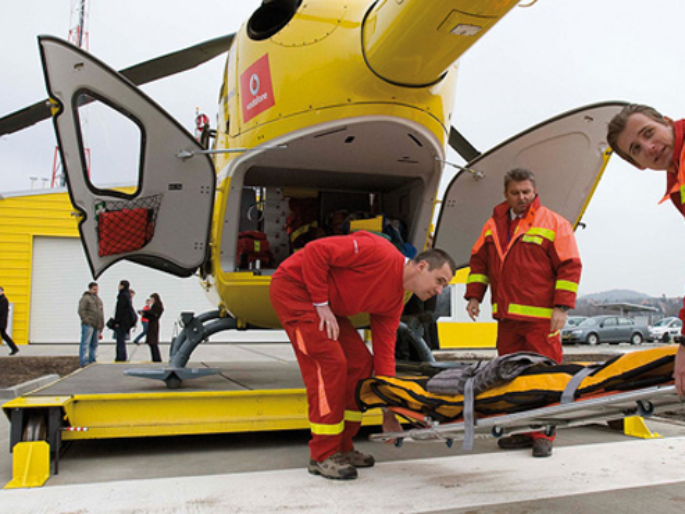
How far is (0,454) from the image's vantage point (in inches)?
161

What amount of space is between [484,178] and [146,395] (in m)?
2.89

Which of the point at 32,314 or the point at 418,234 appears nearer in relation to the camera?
the point at 418,234

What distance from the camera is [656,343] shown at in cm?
2560

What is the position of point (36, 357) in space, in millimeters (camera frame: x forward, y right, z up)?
(13298, -5984, -1993)

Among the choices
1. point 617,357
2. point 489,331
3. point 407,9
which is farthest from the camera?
point 489,331

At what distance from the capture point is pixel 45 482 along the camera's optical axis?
329 centimetres

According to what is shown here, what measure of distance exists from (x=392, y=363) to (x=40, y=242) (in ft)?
61.5

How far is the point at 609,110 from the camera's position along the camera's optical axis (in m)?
4.41

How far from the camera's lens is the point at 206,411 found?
12.4 ft

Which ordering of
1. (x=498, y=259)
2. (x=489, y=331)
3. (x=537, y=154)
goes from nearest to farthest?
1. (x=498, y=259)
2. (x=537, y=154)
3. (x=489, y=331)

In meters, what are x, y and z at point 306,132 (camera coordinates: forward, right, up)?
(4.12, -0.22, 0.80)

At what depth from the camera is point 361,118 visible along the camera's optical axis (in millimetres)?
3984

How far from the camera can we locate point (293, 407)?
389 centimetres

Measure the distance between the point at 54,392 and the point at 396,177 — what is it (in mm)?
2779

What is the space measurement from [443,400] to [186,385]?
2364 millimetres

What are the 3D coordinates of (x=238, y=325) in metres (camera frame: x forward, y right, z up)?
(5.20, -0.82, -0.55)

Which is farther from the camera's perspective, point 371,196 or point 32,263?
point 32,263

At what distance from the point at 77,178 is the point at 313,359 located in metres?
2.11

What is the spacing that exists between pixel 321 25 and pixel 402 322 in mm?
2740

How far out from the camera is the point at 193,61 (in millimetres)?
5530

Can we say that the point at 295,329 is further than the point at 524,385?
Yes

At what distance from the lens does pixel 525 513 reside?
99.4 inches
